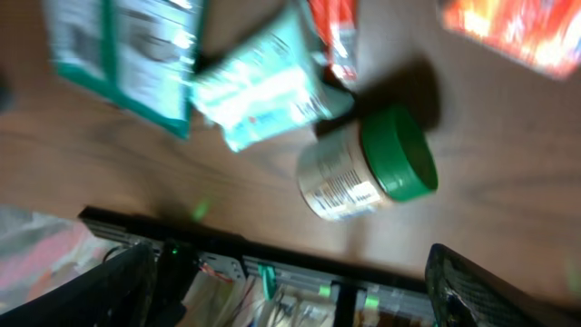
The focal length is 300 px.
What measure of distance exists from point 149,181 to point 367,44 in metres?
0.322

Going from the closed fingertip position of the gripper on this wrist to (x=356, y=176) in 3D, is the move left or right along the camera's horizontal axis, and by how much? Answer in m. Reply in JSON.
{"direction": "right", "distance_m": 0.045}

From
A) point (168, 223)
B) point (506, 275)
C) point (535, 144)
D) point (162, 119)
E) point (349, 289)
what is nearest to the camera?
point (535, 144)

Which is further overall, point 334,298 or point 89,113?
point 334,298

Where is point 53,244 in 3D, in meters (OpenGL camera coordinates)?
(-0.658, -0.232, -0.817)

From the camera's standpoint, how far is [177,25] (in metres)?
0.202

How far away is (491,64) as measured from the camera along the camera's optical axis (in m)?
0.184

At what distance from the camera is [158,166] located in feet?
1.185

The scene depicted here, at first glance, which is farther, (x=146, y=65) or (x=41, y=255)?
(x=41, y=255)

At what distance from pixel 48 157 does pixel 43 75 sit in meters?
0.168

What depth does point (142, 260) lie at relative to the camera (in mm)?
87

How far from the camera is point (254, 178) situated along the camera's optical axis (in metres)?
0.323

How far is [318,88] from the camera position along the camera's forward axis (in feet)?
0.673

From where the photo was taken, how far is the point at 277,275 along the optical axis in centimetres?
42.2

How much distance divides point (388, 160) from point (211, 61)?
15.8cm

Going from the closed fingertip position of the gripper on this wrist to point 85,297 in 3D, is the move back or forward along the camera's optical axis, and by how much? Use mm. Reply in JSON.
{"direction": "back", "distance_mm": 29}

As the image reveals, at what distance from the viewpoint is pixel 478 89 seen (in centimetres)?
19.6

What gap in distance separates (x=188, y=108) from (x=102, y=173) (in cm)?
24.0

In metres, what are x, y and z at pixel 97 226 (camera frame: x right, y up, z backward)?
(-0.319, -0.108, -0.490)

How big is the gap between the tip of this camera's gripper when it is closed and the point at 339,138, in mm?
130

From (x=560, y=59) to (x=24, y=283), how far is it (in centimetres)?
109.3

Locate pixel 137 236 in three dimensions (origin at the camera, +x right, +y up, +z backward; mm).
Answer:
(-234, -116, -457)

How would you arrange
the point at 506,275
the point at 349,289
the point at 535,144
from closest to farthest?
1. the point at 535,144
2. the point at 506,275
3. the point at 349,289

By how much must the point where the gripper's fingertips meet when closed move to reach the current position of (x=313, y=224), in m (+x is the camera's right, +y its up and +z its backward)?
(0.031, -0.039, -0.254)

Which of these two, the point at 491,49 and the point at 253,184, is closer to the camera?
the point at 491,49

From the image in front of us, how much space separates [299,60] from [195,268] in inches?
14.28

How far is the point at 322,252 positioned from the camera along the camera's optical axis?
0.384 metres
